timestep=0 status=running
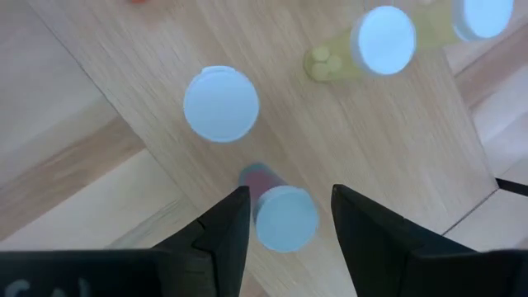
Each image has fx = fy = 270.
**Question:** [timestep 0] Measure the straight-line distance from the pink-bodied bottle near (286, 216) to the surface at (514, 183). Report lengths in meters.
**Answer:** 0.211

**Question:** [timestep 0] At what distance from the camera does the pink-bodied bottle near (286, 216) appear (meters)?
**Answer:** 0.105

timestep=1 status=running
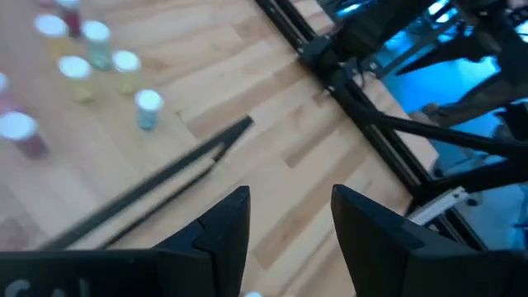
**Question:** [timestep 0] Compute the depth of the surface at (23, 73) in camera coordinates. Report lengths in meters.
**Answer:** 0.165

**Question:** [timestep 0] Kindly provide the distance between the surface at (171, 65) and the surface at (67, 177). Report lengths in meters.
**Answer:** 0.112

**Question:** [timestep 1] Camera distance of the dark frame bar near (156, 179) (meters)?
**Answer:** 0.206

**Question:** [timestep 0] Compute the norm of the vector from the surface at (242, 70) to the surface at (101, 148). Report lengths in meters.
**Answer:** 0.113

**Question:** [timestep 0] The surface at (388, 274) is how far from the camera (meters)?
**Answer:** 0.065

